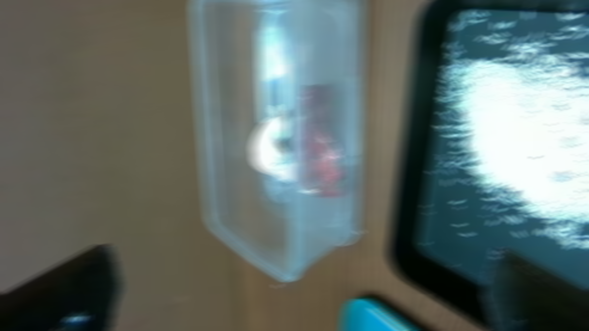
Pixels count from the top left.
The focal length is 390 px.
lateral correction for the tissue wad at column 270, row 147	left
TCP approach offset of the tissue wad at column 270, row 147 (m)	0.40
